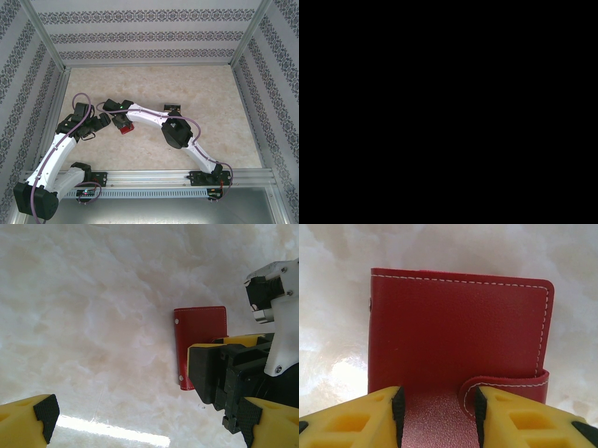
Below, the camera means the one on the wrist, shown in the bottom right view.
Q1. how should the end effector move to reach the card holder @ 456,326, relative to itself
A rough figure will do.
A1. Right by 0 in / up by 1 in / forward by 0 in.

